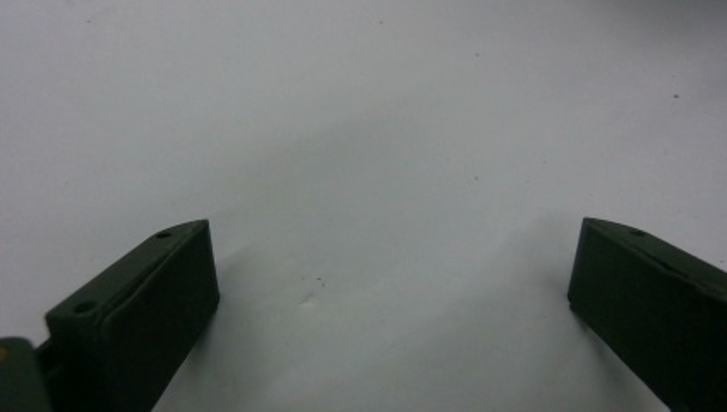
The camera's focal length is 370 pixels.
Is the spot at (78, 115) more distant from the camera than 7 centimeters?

yes

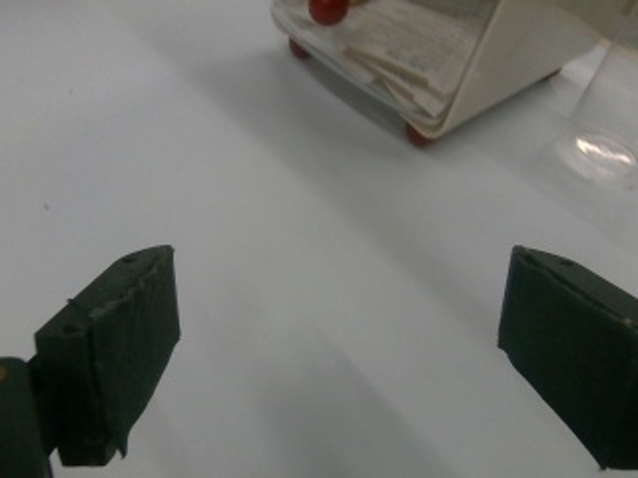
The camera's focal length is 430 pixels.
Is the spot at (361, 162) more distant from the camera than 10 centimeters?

yes

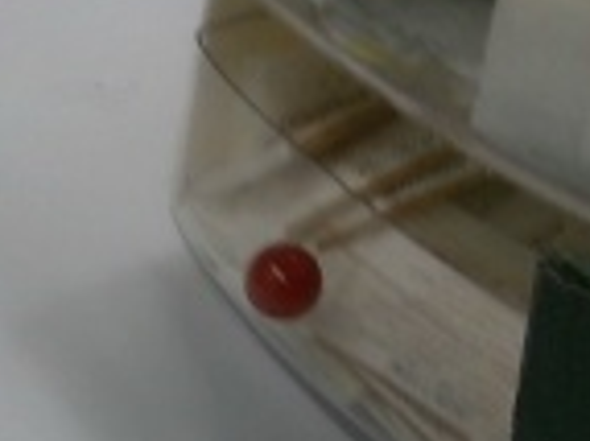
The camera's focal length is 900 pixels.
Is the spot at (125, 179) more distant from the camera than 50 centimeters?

no

